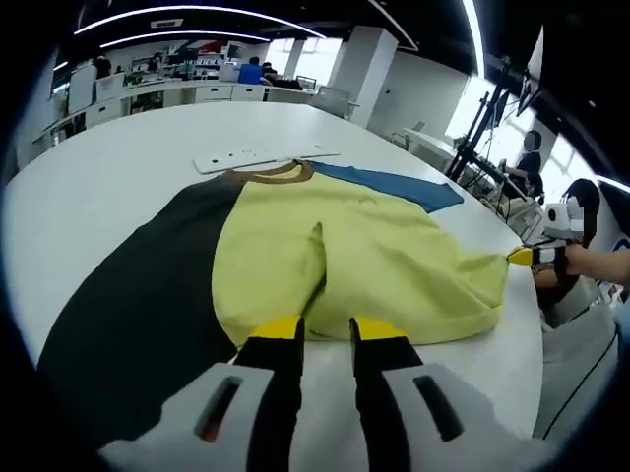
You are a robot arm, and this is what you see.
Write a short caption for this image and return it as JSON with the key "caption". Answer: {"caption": "Handling a colour-block shirt on a white office table"}
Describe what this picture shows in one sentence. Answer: A gripper with yellow-tipped fingers is at a yellow-green shirt with dark and blue sleeves lying on a white table in an office, while a person at the right holds another yellow-tipped tool at the shirt's edge.
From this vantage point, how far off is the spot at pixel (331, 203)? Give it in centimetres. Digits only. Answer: 26
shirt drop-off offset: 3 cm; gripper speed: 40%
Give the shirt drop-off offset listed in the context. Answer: 3 cm
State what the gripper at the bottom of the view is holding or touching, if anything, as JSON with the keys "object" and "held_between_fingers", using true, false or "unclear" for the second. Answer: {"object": "the lower edge of the yellow-green shirt, which the fingertips appear to be touching", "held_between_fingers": "unclear"}
